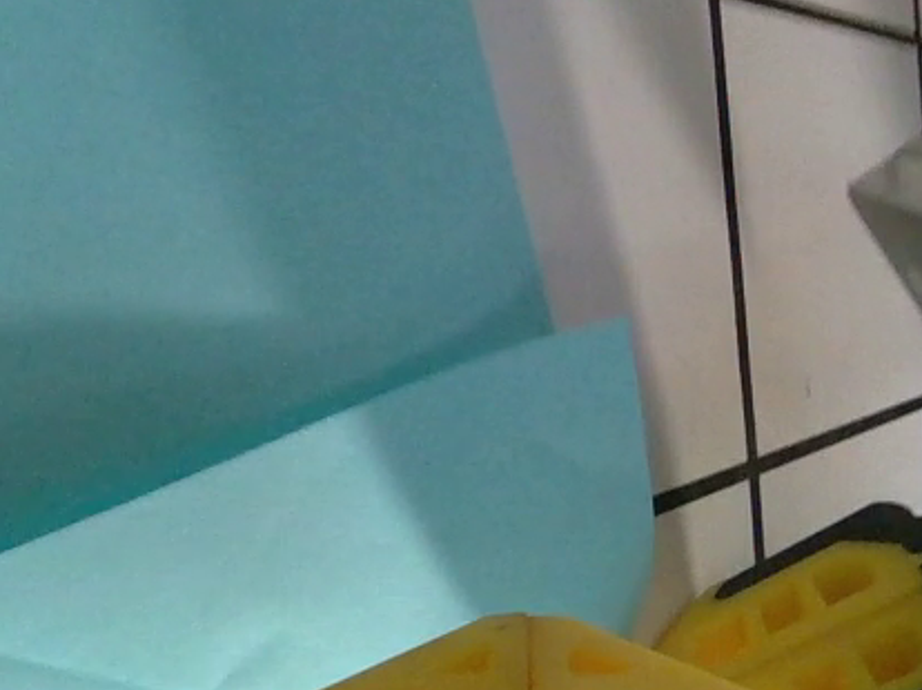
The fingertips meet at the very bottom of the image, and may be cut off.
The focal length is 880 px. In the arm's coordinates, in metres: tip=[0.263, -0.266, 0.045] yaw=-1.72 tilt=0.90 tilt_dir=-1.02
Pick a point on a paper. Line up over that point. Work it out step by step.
Paper: pixel (484, 490)
Going straight down, the gripper lands at: (343, 606)
Offset right in the picture ≈ 0.024 m
Offset up in the picture ≈ 0.014 m
Picture right, in the arm's axes = (cos(yaw), sin(yaw)) = (cos(-1.72), sin(-1.72)) = (-0.149, -0.989)
Picture up, in the arm's axes = (-sin(yaw), cos(yaw)) = (0.989, -0.149)
Move = offset right × picture right + offset up × picture up = 0.024 × (-0.149, -0.989) + 0.014 × (0.989, -0.149) = (0.010, -0.026) m
New position = tip + move = (0.263, -0.266) + (0.010, -0.026) = (0.273, -0.292) m
Length of the move = √(0.010² + (-0.026)²) = 0.028 m
Lined up to begin with (within 0.02 m)? 0.028 ≥ 0.02, so no
